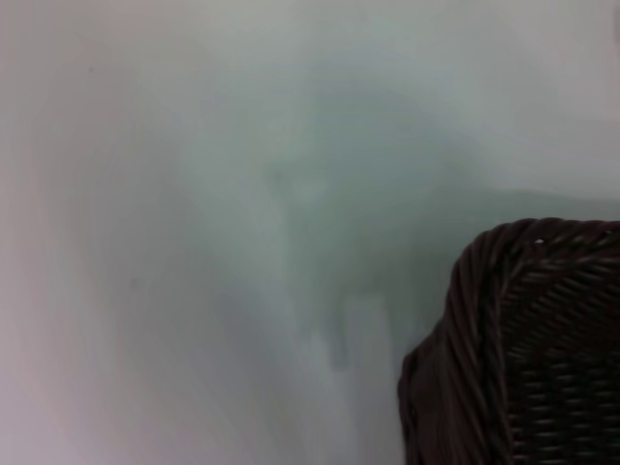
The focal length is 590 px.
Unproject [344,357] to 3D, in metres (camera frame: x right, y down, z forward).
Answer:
(0.020, 0.060, 0.288)

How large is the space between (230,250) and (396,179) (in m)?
0.095

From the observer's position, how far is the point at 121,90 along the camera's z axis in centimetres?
30.2

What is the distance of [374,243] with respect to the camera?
30.0cm

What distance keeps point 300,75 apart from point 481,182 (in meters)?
0.113

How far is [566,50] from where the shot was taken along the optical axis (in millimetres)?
334

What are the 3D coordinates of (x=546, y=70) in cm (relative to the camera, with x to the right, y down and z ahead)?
(13.5, -9.2, 33.0)

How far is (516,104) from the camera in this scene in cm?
32.5

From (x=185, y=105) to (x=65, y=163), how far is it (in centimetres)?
6.6

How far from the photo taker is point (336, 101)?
319 mm

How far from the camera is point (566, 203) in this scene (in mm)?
315

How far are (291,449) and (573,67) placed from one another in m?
0.255

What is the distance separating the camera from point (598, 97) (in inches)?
13.00

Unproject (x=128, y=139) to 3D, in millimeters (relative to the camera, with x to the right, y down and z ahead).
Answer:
(-87, -48, 295)

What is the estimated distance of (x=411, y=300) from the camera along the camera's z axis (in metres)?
0.297

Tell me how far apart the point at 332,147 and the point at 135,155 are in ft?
0.329

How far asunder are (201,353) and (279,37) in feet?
0.574

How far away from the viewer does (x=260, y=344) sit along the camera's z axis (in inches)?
11.20
